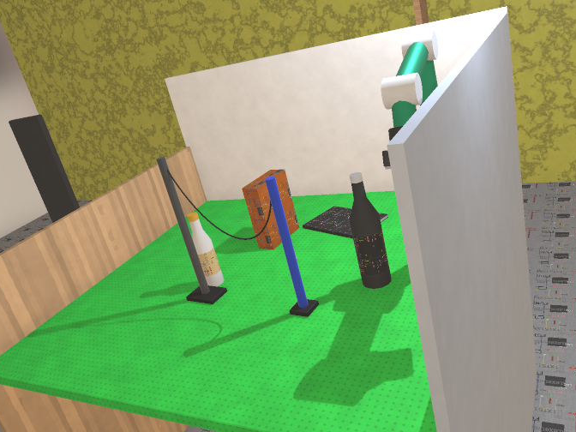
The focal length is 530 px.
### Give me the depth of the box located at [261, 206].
1.67 m.

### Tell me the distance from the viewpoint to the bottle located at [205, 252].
1.54 m.

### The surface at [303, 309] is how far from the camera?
1.33 m.

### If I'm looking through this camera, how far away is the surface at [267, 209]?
1.70 m.

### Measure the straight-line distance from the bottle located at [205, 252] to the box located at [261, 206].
0.25 m.

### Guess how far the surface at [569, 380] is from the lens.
1.97 m.

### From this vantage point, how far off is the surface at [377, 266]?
1.34 m.

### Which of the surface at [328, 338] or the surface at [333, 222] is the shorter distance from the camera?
The surface at [328, 338].

